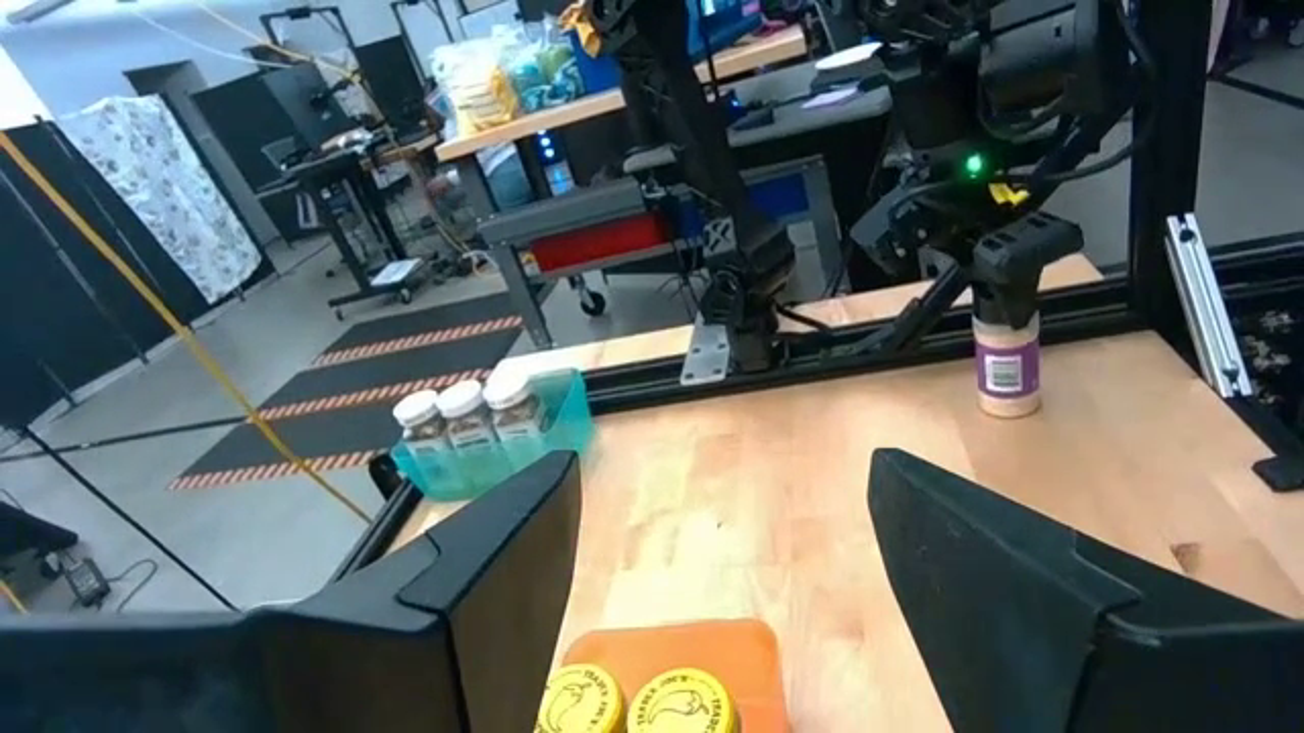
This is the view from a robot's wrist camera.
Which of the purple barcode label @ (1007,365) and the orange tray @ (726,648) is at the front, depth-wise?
orange tray
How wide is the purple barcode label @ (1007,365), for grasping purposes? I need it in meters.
0.046
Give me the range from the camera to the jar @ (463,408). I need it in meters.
0.632
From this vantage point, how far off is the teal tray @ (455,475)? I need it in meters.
0.664
